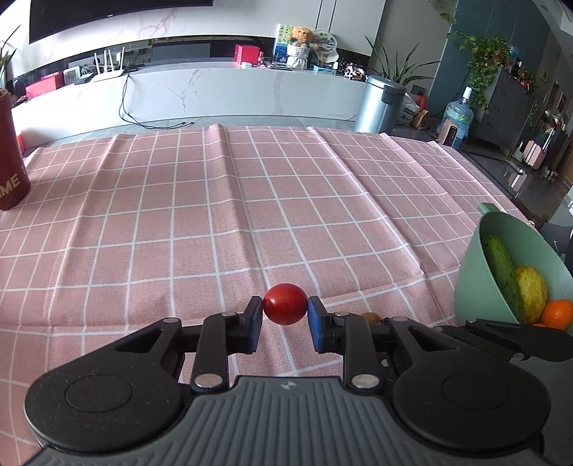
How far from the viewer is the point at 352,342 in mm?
81

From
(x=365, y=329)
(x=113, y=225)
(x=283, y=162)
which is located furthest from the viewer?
(x=283, y=162)

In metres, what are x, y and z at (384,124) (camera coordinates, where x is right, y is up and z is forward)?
(0.575, 0.681, 1.415)

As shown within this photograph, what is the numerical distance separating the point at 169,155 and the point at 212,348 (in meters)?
0.323

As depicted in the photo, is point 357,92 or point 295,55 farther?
point 357,92

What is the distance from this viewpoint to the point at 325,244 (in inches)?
10.07

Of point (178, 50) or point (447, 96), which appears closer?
point (178, 50)

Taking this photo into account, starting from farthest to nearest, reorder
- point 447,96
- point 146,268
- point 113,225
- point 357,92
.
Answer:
point 447,96 → point 357,92 → point 113,225 → point 146,268

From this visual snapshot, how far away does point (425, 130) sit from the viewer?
6.584 ft

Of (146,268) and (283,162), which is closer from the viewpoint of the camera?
(146,268)

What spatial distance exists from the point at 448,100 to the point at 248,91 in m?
2.011

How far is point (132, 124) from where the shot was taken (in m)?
1.244

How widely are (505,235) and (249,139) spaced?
376 mm

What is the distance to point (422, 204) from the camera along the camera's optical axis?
1.129ft

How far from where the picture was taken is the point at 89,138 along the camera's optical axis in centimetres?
110.1

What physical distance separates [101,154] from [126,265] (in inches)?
9.19

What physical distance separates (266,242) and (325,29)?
1828 mm

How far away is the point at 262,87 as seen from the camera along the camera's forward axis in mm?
1378

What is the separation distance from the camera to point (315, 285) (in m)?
0.218

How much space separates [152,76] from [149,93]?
0.100 meters

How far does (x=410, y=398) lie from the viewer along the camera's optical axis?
50 mm

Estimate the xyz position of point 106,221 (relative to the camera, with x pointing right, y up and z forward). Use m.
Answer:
(-0.187, 0.019, 0.229)

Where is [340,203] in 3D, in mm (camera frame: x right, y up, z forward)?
(62, 43, 309)
